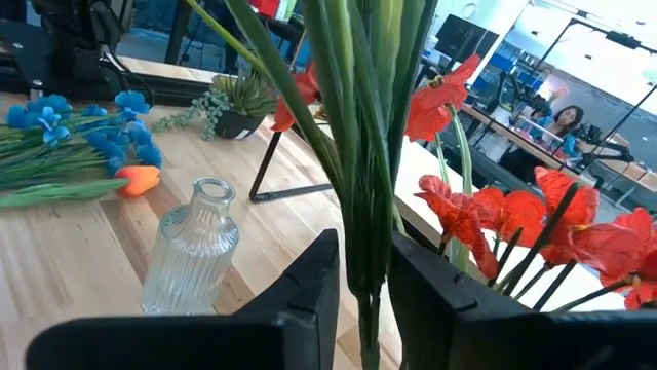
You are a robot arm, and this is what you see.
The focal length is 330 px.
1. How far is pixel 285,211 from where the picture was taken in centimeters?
About 47.6 cm.
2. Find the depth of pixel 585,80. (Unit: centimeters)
About 309.0 cm.
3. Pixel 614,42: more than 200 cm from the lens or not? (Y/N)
Y.
